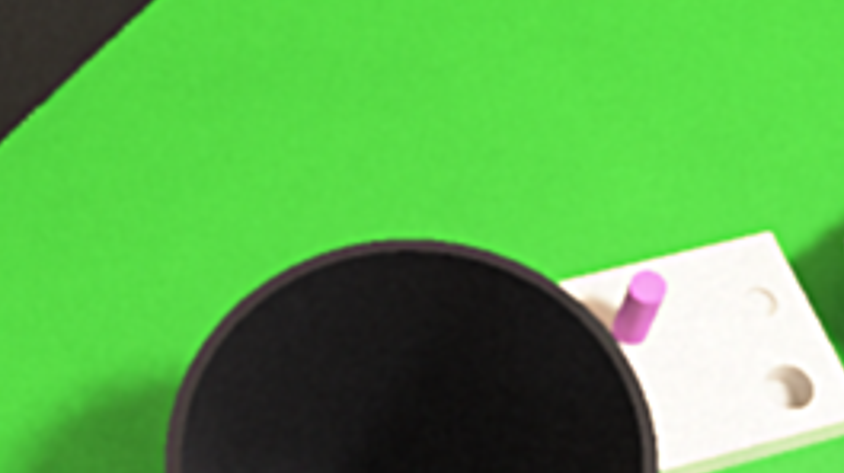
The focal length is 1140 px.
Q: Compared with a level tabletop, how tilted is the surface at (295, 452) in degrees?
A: 88
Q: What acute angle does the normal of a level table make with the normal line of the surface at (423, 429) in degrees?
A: 88
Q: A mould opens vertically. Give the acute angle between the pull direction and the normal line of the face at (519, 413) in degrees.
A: 89
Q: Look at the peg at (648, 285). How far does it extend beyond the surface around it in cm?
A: 3
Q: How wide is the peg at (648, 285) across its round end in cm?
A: 1
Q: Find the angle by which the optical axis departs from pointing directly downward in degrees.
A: 34
